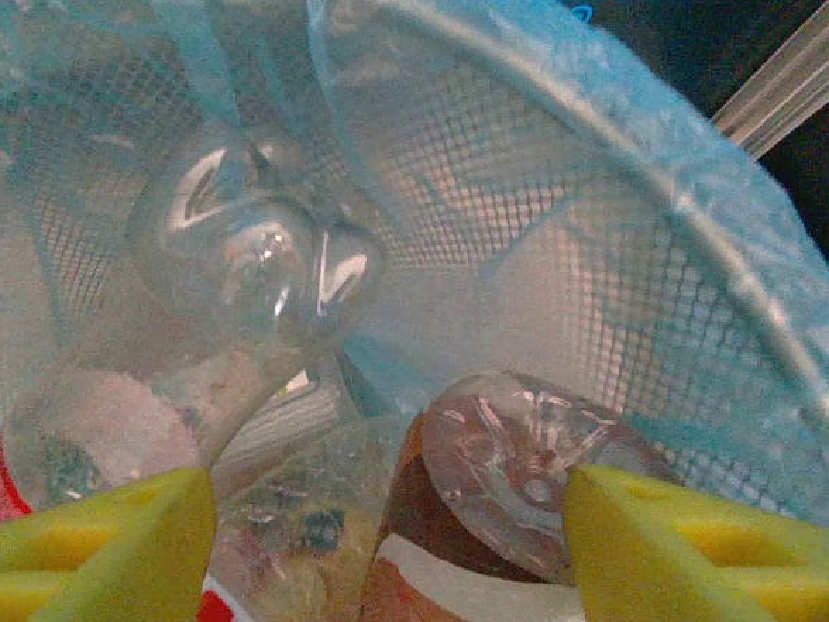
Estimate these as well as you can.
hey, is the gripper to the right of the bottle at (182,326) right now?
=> yes
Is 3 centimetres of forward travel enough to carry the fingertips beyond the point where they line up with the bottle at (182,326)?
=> no
